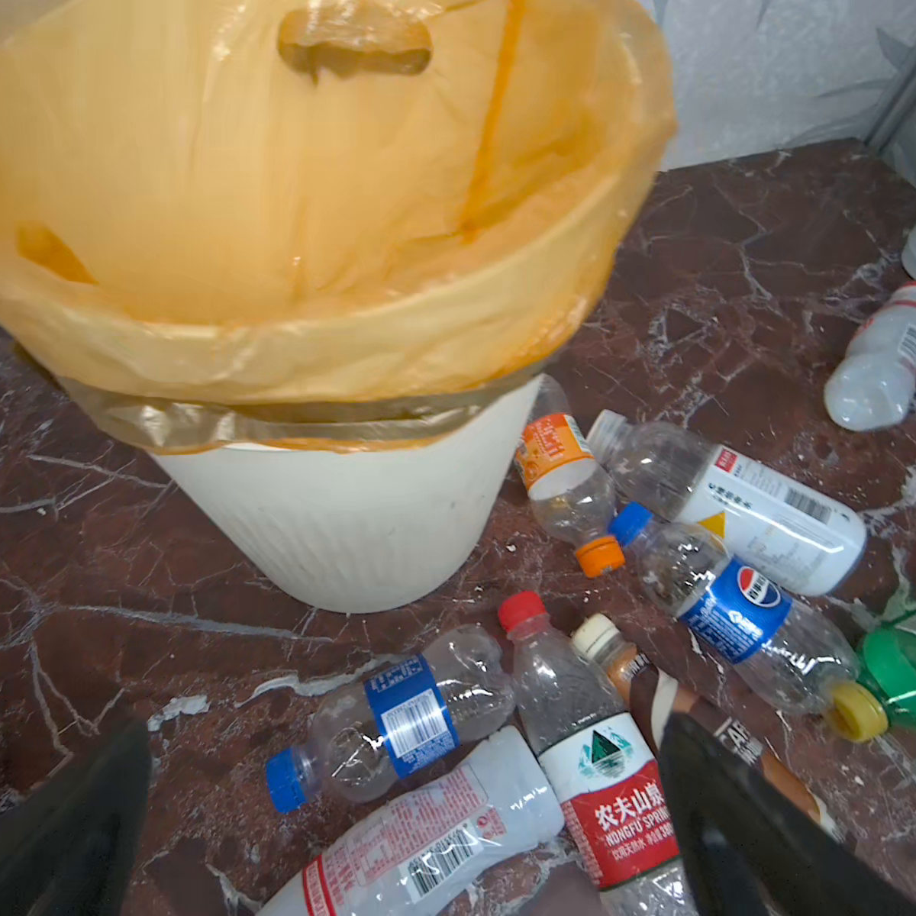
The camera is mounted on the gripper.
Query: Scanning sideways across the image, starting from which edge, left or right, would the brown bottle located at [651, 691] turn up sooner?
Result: right
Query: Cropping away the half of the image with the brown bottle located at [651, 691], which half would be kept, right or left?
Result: left
